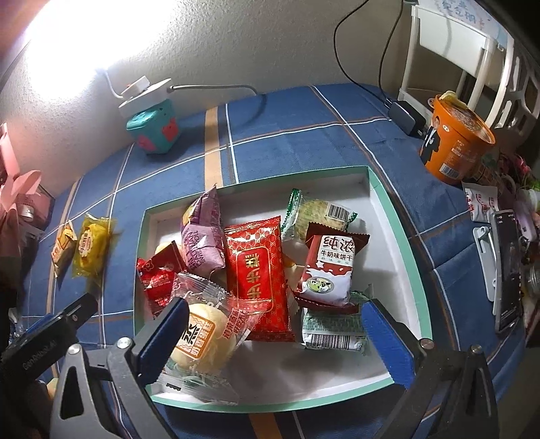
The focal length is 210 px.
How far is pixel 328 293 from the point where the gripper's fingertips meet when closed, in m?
0.041

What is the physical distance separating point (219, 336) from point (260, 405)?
0.086m

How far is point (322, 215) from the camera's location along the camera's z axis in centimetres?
20.8

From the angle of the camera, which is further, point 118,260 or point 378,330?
point 118,260

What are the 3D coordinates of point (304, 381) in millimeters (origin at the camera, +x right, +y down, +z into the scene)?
(29, 137, 160)

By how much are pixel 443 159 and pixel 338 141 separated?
17.0 cm

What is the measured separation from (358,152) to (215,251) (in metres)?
0.242

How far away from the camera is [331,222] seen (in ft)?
0.665

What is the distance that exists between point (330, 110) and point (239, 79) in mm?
198

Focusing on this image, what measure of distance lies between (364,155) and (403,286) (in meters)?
0.191

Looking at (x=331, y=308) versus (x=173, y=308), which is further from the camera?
(x=331, y=308)

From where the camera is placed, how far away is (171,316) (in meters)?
0.086

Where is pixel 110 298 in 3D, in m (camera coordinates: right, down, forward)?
(-0.229, 0.086, 0.216)

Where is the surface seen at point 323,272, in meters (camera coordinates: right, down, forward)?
(0.039, 0.027, 0.156)

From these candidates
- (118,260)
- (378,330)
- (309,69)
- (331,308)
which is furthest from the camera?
(309,69)

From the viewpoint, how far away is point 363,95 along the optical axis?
34.7 cm

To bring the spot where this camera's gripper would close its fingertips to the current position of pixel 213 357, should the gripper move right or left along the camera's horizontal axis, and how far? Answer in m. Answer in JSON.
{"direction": "left", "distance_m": 0.042}

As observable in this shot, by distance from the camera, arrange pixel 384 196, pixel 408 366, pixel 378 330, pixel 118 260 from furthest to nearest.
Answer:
pixel 118 260
pixel 384 196
pixel 378 330
pixel 408 366

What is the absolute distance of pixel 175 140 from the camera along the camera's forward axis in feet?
1.085

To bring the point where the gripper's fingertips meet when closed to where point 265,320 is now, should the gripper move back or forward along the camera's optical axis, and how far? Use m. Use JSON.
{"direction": "forward", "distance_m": 0.030}

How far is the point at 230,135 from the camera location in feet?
1.039

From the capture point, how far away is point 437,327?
0.522 feet

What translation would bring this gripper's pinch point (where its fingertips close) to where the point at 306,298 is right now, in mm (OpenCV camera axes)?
(23, 8, 18)

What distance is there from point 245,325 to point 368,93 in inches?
19.89

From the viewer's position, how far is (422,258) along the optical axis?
0.641ft

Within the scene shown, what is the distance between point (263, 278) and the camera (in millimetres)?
176

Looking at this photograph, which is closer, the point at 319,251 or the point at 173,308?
the point at 173,308
